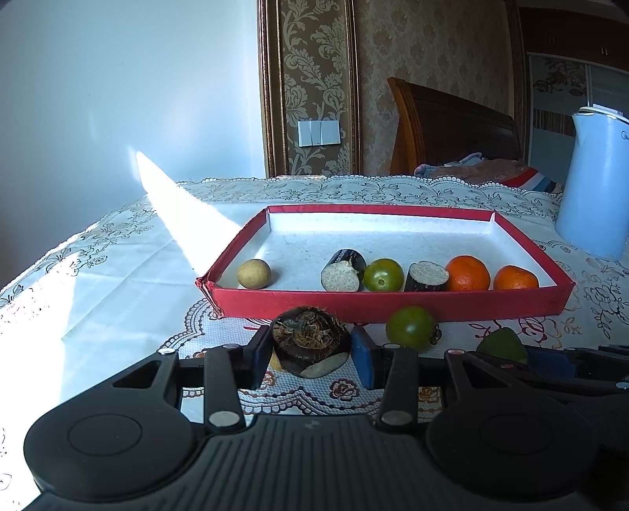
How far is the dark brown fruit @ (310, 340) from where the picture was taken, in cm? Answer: ~14 centimeters
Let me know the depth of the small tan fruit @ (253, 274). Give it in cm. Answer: ~25 centimeters
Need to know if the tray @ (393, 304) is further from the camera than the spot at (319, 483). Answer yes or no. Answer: yes
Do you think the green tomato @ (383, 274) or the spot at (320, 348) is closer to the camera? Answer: the spot at (320, 348)
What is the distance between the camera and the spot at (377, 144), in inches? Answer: ~47 inches
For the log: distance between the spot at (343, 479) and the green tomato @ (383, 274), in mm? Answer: ~197 millimeters
